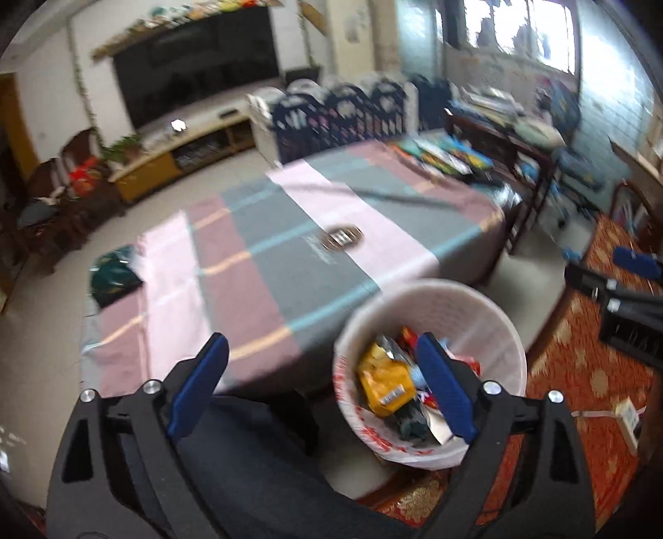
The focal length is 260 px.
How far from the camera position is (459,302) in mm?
369

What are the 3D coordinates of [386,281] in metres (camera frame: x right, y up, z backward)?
(0.106, -0.024, -0.403)

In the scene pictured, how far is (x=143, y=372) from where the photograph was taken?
33.0 centimetres

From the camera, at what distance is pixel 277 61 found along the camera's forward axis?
2.03 m

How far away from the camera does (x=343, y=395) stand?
0.28 m

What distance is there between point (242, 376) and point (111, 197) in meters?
2.46

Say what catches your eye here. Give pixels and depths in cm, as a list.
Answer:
- yellow snack bag (383, 384): 34.2 cm
- dark trouser leg (248, 455): 20.3 cm
- white bin (476, 303): 34.7 cm

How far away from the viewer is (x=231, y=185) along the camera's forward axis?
1.82m

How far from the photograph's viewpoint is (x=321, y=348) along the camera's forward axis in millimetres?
355

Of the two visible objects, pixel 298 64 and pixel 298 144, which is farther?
pixel 298 64

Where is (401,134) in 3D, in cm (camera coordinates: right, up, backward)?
(67.8, 111.2, -186.1)

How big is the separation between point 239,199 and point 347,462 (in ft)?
2.60

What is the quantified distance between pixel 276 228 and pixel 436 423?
1.595 feet

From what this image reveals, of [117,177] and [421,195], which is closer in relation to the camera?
[421,195]

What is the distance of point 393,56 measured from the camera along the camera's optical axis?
6.698 ft

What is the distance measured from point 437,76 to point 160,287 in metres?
2.98

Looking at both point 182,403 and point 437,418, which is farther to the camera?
point 437,418

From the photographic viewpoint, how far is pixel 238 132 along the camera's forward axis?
209.4cm
